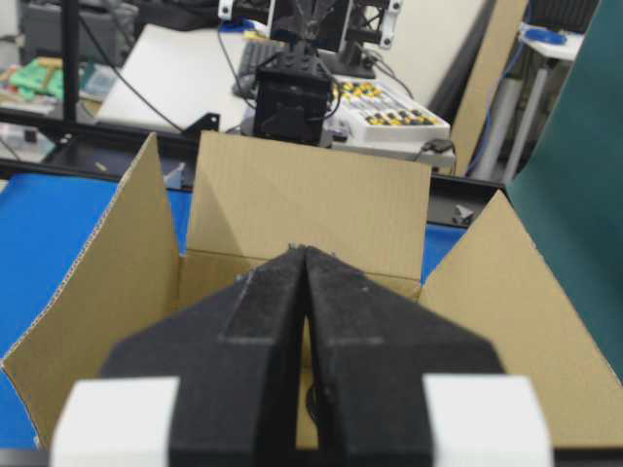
depth reading for the surface at x=506, y=432 (centimetres): 7.9
the surface at x=429, y=449 depth from viewpoint (centimetres): 7.8
farther item, the surface at x=347, y=169 vs the surface at x=432, y=132: surface at x=432, y=132
